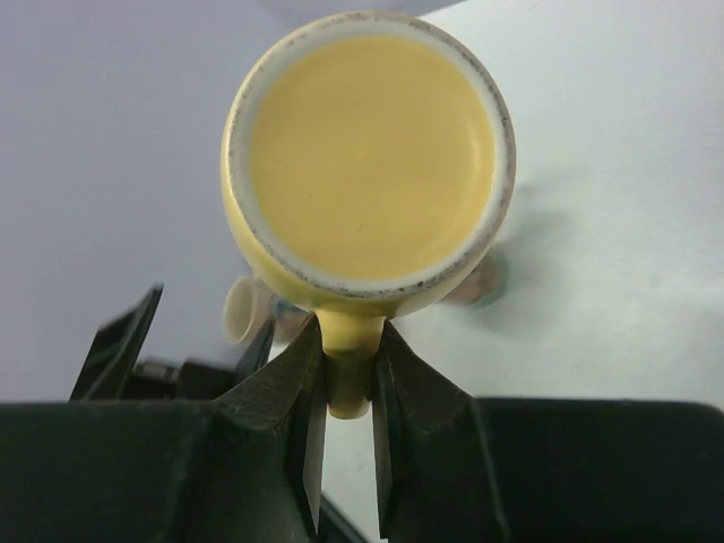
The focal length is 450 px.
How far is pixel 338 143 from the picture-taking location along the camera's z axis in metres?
0.087

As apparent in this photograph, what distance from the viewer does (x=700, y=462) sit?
31 mm

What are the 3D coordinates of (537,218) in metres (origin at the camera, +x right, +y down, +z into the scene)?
(0.181, -0.052, 0.451)

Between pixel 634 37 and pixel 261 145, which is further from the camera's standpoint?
pixel 634 37

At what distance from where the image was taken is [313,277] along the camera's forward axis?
0.085 m

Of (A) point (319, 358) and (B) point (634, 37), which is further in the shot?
(B) point (634, 37)

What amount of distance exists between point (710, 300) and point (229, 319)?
0.542m

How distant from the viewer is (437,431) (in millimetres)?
42

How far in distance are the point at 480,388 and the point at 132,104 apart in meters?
0.653

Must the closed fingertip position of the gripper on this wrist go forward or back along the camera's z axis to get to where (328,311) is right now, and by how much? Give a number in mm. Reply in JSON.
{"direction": "back", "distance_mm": 52}

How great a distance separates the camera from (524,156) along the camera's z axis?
1.569 ft

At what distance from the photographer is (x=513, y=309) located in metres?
0.451

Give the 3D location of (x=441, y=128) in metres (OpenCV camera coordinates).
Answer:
(0.016, -0.027, 0.085)

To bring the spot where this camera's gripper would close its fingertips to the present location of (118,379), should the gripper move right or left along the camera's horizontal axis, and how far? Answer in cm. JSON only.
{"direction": "left", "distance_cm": 14.1}

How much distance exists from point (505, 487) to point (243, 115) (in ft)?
0.258

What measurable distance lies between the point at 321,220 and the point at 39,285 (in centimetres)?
74.4

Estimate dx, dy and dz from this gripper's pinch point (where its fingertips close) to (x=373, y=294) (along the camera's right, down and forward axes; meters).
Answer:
(0.006, -0.014, -0.063)

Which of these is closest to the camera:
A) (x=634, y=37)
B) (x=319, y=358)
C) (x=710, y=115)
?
(x=319, y=358)

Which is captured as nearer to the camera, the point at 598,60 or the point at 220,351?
the point at 598,60

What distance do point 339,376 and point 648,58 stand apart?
1.468ft

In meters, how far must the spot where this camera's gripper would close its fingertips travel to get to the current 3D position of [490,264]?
0.325

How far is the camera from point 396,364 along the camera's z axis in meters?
0.097

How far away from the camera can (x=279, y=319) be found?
0.598m

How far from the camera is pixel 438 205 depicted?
0.086m

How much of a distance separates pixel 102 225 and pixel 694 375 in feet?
2.509

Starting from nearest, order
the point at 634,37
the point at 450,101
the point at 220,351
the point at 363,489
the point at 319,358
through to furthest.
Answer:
the point at 450,101 → the point at 319,358 → the point at 634,37 → the point at 363,489 → the point at 220,351

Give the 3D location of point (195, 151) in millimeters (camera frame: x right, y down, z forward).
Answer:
(-282, -204, 761)
